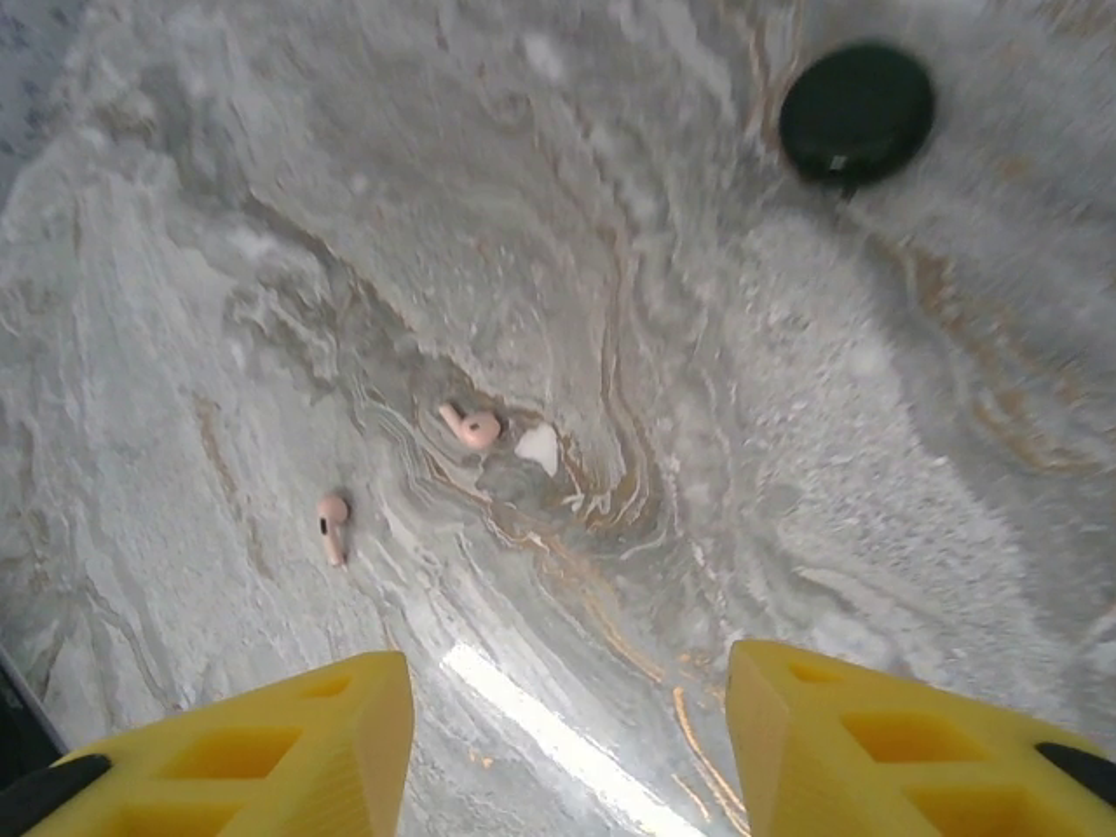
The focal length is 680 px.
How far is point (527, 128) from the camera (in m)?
0.308
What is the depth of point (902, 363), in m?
0.223
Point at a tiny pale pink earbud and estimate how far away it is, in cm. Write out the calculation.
Pixel: (332, 506)
Endpoints: (333, 496), (333, 564)
Size in the image = 564 - 496 = 68 px
Real size ≈ 3.1 cm
Distance from the camera = focal length * real size / size in the image = 680 * 3.1 / 68 = 31.0 cm
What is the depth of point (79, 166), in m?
0.487
